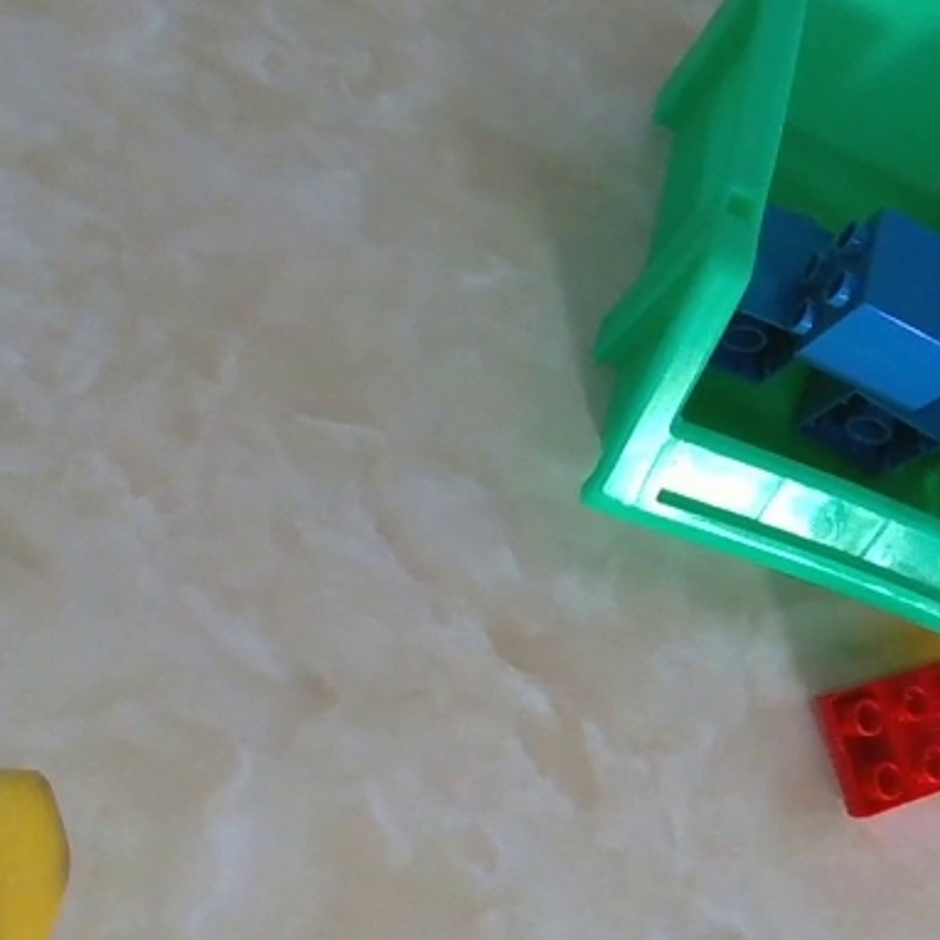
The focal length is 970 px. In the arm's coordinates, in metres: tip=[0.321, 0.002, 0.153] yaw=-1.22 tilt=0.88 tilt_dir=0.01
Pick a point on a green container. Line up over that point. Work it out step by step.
Green container: pixel (921, 25)
Spot straight below the gripper: (312, 831)
Gap right in the image ≈ 0.147 m
Gap up in the image ≈ 0.220 m
Image right, in the arm's axes = (cos(yaw), sin(yaw)) = (cos(-1.22), sin(-1.22)) = (0.344, -0.939)
Image up, in the arm's axes = (-sin(yaw), cos(yaw)) = (0.939, 0.344)
Move = gap right × image right + gap up × image up = 0.147 × (0.344, -0.939) + 0.220 × (0.939, 0.344) = (0.257, -0.062) m
Goal = tip + move = (0.321, 0.002) + (0.257, -0.062) = (0.578, -0.060) m
Distance to move = √(0.257² + (-0.062)²) = 0.264 m
Lined up before the move (within 0.02 m)? 0.264 ≥ 0.02, so no
